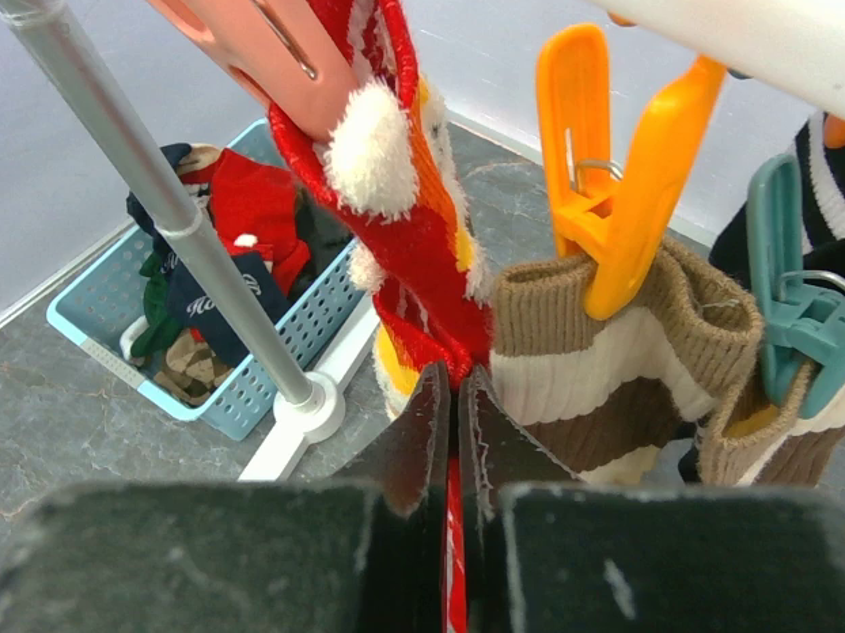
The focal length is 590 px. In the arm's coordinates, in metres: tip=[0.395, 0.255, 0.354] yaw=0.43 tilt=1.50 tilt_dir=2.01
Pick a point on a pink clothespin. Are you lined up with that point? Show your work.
Pink clothespin: at (247, 21)
Where the gripper would land if lowered vertically: (457, 375)
Gap right in the image ≈ -0.023 m
Gap up in the image ≈ 0.015 m
Image right, in the arm's axes = (cos(yaw), sin(yaw)) = (cos(0.43), sin(0.43)) = (0.909, 0.417)
Image up, in the arm's axes = (-sin(yaw), cos(yaw)) = (-0.417, 0.909)
Move = gap right * image right + gap up * image up = -0.023 * (0.909, 0.417) + 0.015 * (-0.417, 0.909) = (-0.027, 0.004) m
New position = tip + move = (0.395, 0.255) + (-0.027, 0.004) = (0.368, 0.259) m
Length of the move = sqrt((-0.027)^2 + 0.004^2) = 0.027 m
Lined up (within 0.02 m)? 0.027 >= 0.02, so no
